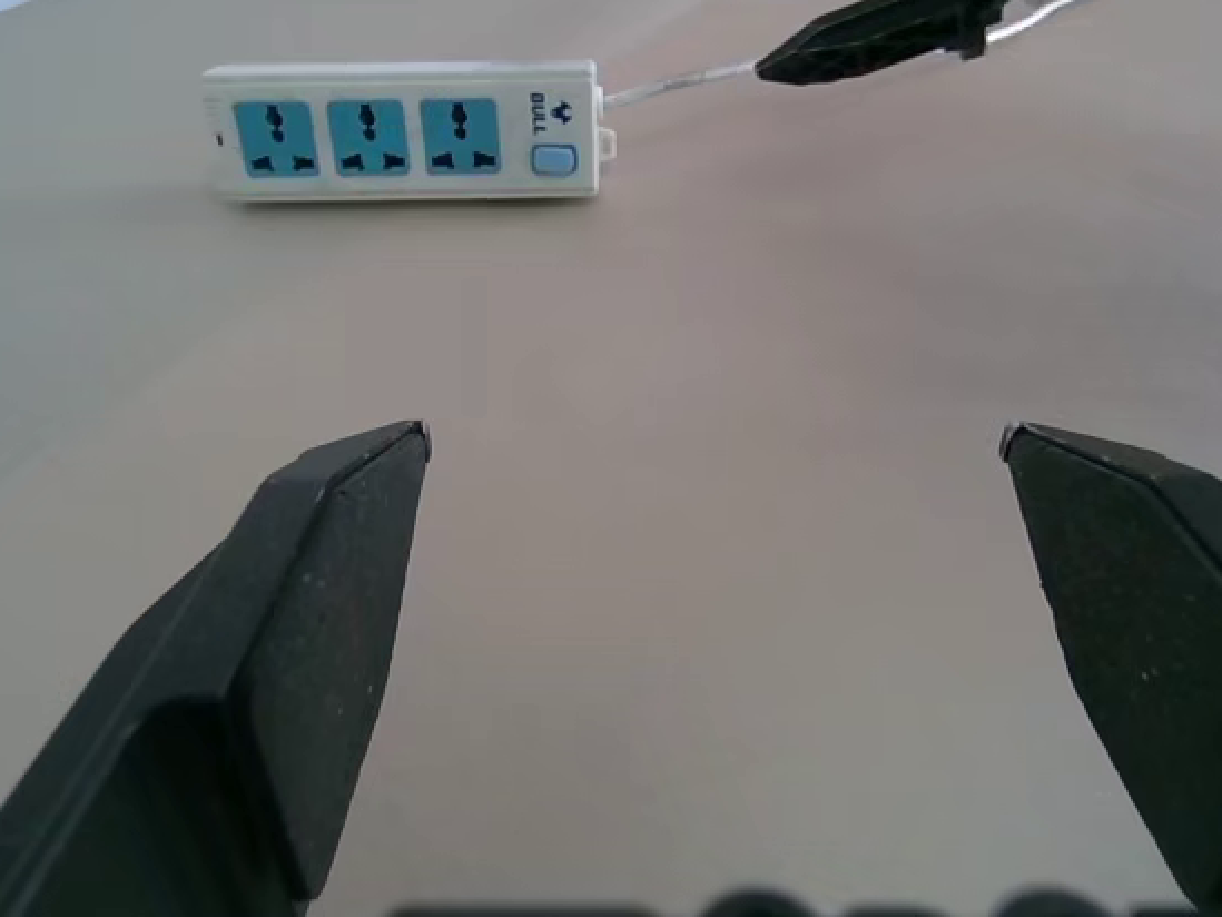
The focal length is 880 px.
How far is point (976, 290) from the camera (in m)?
0.362
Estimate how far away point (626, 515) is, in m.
0.280
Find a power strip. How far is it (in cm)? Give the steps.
Location: (314, 132)
Edge pixels: (213, 132), (602, 128)
Apparent span = sqrt((602 - 213)**2 + (132 - 128)**2) = 389 px
Real span ~ 16.6 cm
Distance = focal length * real span / apparent span = 880 * 16.6 / 389 = 37.6 cm
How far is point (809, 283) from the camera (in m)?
0.363
